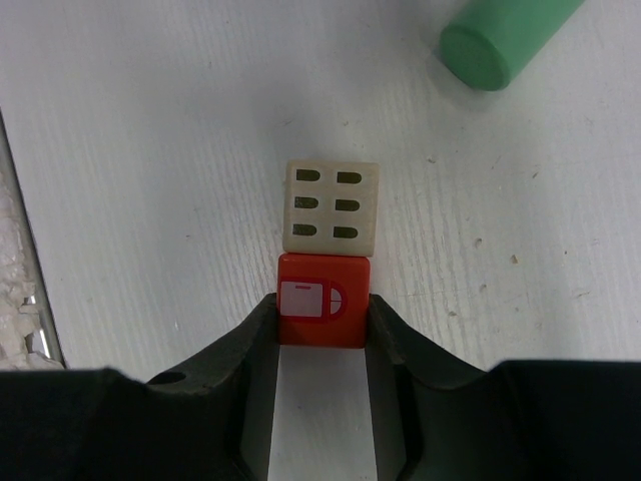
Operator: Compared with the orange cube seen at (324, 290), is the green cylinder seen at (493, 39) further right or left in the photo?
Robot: Right.
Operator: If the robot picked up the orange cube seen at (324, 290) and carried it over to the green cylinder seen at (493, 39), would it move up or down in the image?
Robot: Up.
